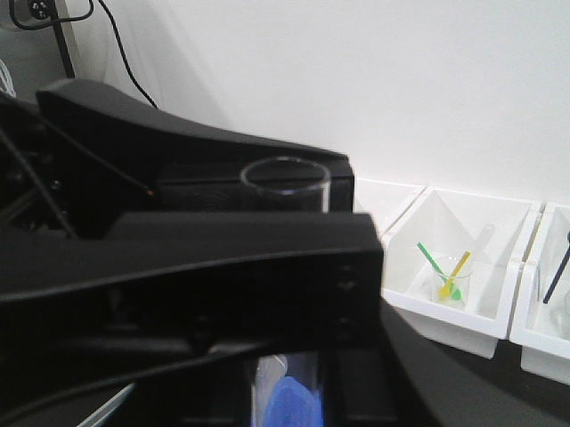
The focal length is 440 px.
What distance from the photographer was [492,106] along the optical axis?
23.74 inches

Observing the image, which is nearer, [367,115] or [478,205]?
[478,205]

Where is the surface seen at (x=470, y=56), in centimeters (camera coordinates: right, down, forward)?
(25.4, -19.6, 59.5)

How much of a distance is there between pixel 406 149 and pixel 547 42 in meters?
0.232

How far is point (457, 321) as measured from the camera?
490 millimetres

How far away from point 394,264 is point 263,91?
41.9 cm

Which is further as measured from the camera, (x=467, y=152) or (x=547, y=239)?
(x=467, y=152)

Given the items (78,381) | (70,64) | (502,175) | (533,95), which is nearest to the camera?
(78,381)

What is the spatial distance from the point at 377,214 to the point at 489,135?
0.219 metres

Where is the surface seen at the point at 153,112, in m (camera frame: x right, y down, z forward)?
(-0.039, -0.027, 0.132)

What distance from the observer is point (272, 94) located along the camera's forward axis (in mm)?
807

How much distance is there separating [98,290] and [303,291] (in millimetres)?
31

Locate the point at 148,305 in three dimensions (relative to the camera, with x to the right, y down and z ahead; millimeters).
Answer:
(-21, 16, 68)

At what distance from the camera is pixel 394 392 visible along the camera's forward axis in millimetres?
77

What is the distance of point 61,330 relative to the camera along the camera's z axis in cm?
6.4

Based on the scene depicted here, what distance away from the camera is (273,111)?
0.818 meters

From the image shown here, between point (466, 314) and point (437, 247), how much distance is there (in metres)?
0.219

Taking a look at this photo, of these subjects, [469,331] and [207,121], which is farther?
[207,121]

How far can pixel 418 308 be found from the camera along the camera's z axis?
0.518 m

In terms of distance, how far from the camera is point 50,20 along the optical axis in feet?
2.783

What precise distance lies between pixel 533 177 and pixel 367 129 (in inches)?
9.85

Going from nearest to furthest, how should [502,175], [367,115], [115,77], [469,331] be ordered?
[469,331] → [502,175] → [367,115] → [115,77]

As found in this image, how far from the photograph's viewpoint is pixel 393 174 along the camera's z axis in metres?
0.725
